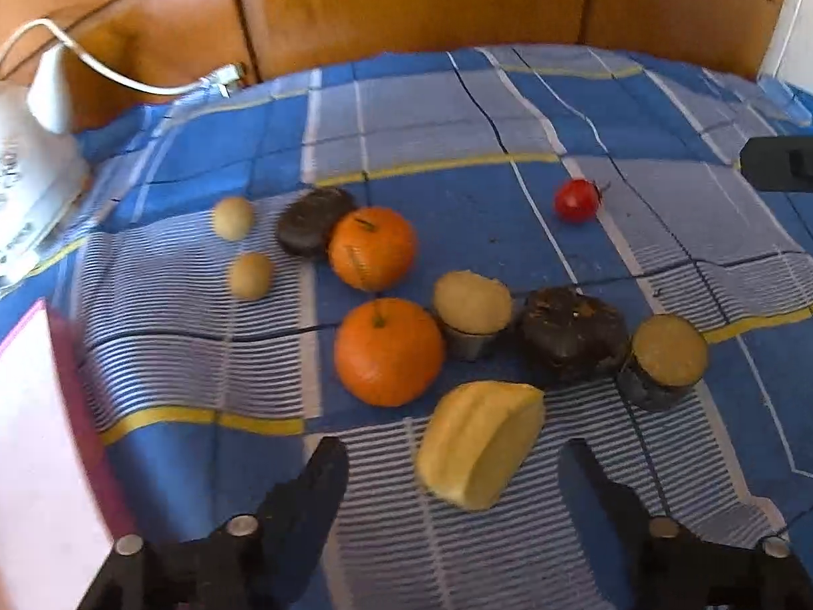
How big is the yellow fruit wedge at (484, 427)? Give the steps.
Physical size ≈ 4.5 cm
Endpoints: (447, 503), (507, 382)
Apparent size = √((507 − 447)² + (503 − 382)²) = 135 px
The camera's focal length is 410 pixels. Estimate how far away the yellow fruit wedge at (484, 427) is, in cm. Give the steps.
Distance = focal length × physical size / apparent size = 410 × 4.5 / 135 = 13.7 cm
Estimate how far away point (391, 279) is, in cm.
18.1
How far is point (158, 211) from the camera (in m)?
0.219
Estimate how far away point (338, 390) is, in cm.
16.5
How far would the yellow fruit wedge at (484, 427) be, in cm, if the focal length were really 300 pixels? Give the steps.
Distance = focal length × physical size / apparent size = 300 × 4.5 / 135 = 10.0 cm
